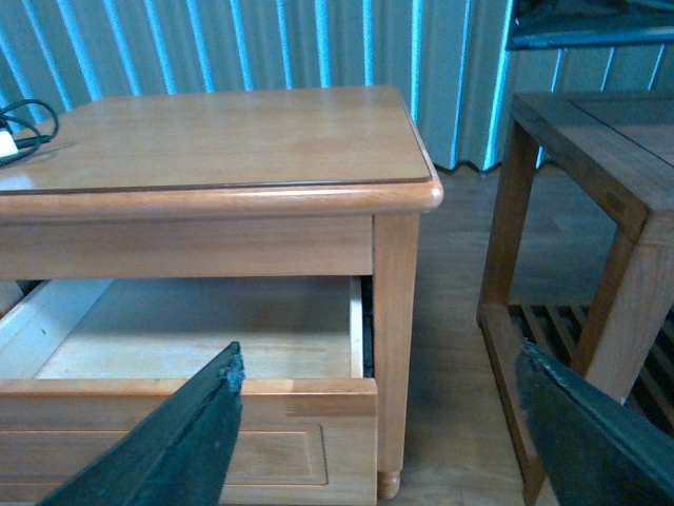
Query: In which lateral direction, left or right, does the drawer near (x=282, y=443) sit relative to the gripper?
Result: left
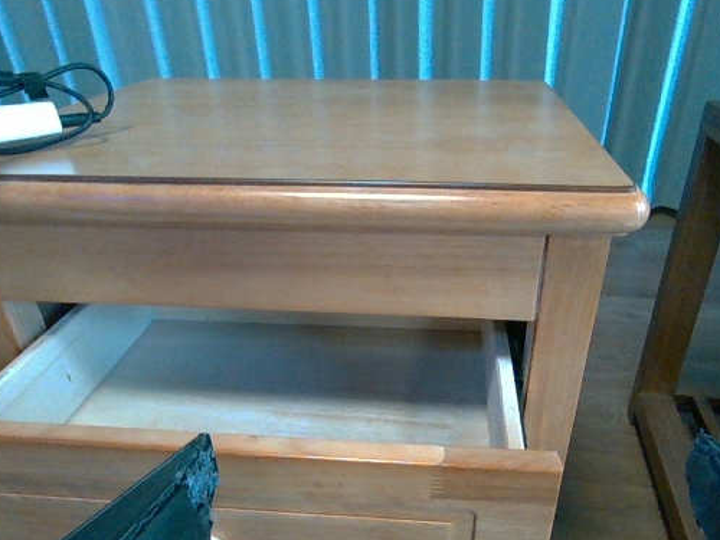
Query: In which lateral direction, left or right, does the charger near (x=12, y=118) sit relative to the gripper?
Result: left
